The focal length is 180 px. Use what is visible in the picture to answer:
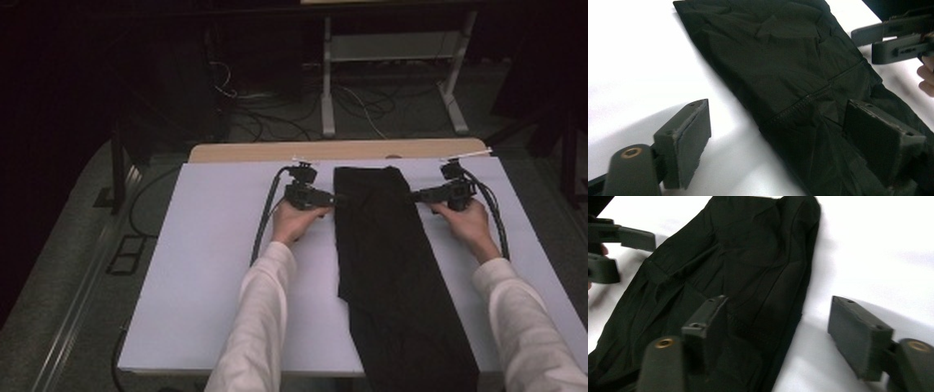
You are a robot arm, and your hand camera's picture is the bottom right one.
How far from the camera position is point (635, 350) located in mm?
149

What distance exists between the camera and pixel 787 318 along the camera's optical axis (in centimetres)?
11.6

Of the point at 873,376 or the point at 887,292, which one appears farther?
the point at 887,292

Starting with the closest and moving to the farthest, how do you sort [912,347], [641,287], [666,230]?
1. [912,347]
2. [641,287]
3. [666,230]

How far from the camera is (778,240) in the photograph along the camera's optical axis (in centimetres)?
13.2

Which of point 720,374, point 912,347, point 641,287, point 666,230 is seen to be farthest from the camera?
point 666,230

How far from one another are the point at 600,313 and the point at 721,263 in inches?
8.15

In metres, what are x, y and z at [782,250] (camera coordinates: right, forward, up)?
(0.016, 0.134, 0.033)

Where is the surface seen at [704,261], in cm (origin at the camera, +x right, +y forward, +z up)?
(-5.1, 15.9, 2.9)

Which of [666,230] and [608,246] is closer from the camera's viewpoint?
[666,230]

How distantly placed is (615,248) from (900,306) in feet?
1.326

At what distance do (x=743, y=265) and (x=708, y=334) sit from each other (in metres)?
0.079

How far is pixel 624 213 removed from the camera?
0.366 metres

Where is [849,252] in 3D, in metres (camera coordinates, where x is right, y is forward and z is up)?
(0.063, 0.126, 0.030)

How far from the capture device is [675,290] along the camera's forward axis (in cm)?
16.1

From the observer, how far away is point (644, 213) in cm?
32.2

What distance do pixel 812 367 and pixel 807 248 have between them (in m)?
0.083

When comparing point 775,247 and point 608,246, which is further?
point 608,246

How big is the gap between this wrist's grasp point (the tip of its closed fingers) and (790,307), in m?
0.013

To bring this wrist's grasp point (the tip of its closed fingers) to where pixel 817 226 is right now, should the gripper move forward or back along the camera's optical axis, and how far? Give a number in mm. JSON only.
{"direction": "forward", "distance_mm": 24}

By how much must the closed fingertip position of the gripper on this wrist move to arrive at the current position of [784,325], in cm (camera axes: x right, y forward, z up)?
(0.6, 0.3, -1.4)

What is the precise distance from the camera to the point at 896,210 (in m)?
0.125

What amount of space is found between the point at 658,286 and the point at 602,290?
172 millimetres

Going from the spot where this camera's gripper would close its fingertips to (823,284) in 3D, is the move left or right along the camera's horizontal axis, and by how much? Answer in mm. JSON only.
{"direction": "right", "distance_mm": 35}

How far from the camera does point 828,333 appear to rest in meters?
0.108

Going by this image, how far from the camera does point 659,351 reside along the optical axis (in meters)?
0.062

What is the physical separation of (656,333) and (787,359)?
4.44 inches
